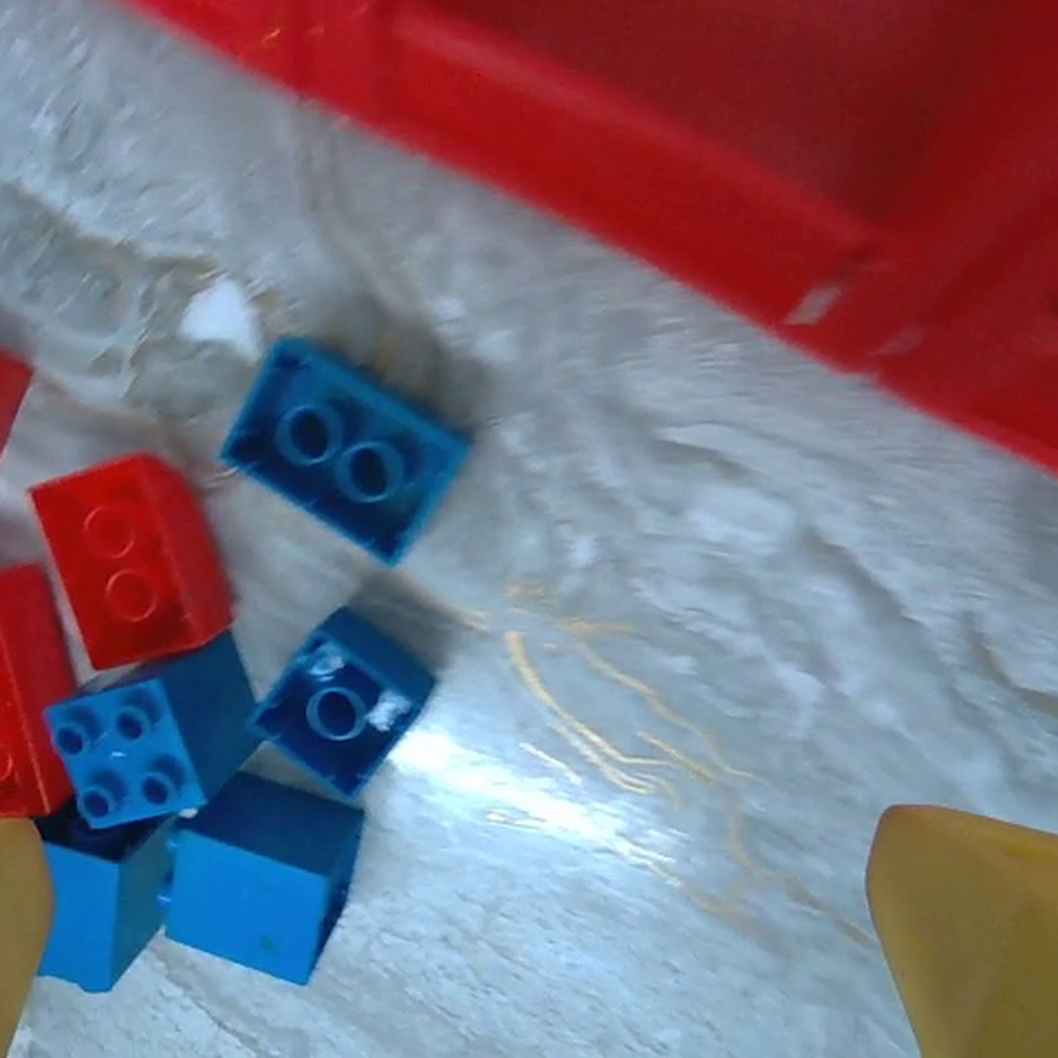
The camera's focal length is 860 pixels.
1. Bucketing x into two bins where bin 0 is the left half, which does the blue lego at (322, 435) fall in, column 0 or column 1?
column 0
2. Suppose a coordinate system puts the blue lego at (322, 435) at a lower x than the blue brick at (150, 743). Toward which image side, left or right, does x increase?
left
